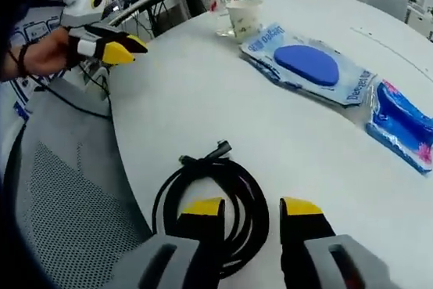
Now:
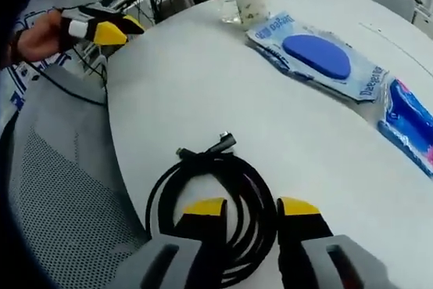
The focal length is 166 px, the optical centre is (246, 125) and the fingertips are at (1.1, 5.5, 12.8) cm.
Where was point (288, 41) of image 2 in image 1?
[279, 53]
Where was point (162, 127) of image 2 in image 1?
[164, 137]
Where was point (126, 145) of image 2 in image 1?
[131, 155]
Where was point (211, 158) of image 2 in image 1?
[210, 163]
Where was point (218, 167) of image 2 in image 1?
[216, 170]
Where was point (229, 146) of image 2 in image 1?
[225, 152]
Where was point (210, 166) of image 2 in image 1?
[209, 170]
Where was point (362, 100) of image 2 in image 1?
[348, 104]
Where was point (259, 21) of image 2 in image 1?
[252, 34]
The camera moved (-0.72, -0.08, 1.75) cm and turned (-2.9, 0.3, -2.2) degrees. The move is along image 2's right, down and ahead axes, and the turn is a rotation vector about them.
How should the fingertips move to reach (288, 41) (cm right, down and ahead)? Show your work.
Match in image 1: (279, 53)
Lens distortion: too large to triangulate
Depth ~ 22.3 cm
Right of the camera ~ 6.4 cm
Down from the camera ~ -12.6 cm
Offset = (right, down, depth) - fingertips = (6.4, -12.6, 22.3) - (1.1, 5.5, 12.8) = (5.3, -18.1, 9.5) cm
Between the fingers? no
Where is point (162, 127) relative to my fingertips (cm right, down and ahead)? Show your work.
Match in image 1: (164, 137)
Lens distortion: small
With the camera's turn undone = (164, 137) rotated by (2.9, -0.3, 2.2) degrees = (163, 125)
Disparity in y = 125 - 127 = -2 px, too small to triangulate
Depth ~ 17.7 cm
Right of the camera ~ -9.9 cm
Down from the camera ~ 0.2 cm
Offset = (right, down, depth) - fingertips = (-9.9, 0.2, 17.7) - (1.1, 5.5, 12.8) = (-11.0, -5.3, 4.9) cm
Between the fingers? no
